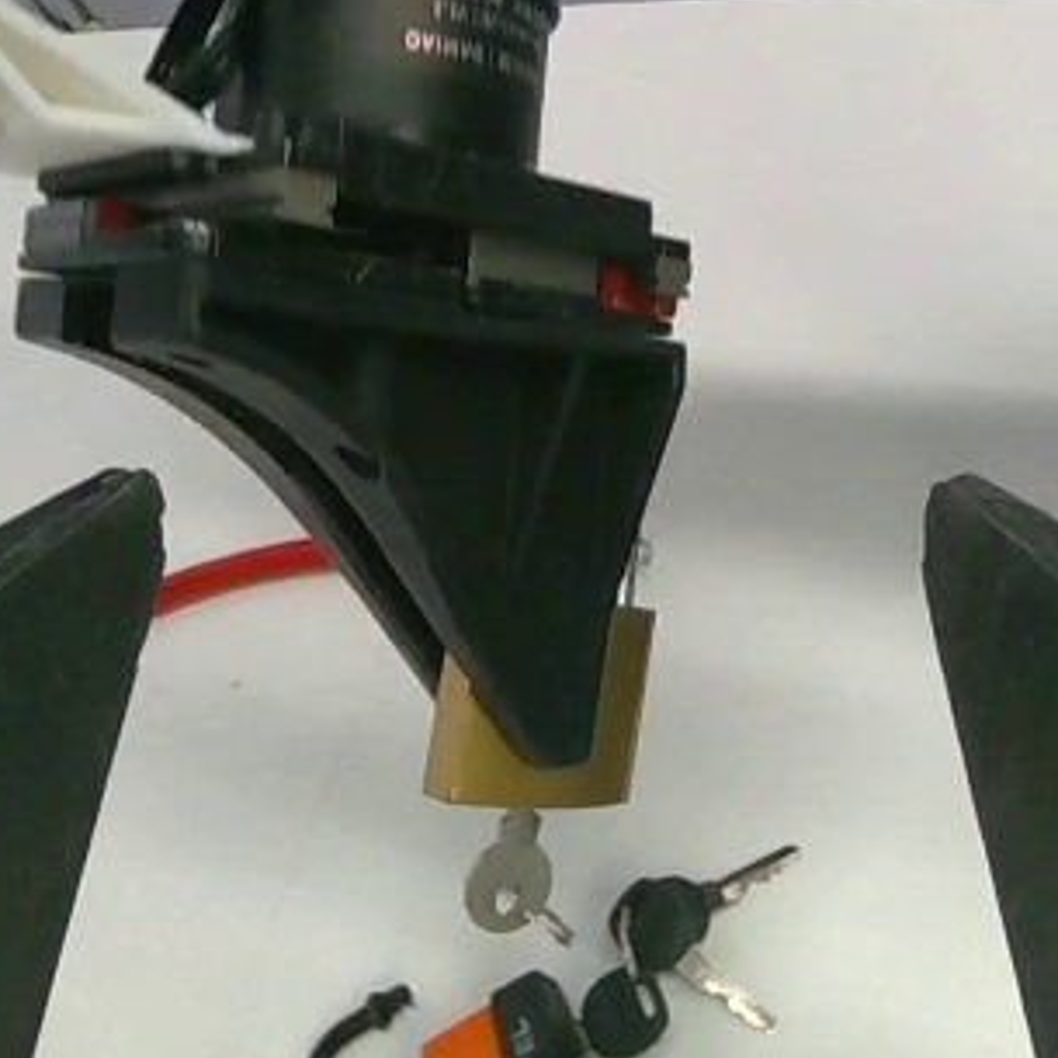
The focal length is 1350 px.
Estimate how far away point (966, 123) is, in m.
0.529
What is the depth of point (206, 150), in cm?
18.5
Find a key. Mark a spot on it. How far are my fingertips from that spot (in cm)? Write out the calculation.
Where the fingertips would meet: at (535, 502), depth ≈ 14.9 cm
Key: at (511, 875), depth ≈ 25.1 cm
Ahead = object depth - fingertip depth = 25.1 - 14.9 = 10.2 cm
Right of the fingertips ≈ -0.7 cm
Down from the fingertips ≈ 8.3 cm
Straight-line distance = √(ahead² + right² + down²) = √(10.2² + (-0.7)² + 8.3²) = 13.2 cm
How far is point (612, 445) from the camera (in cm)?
24.1
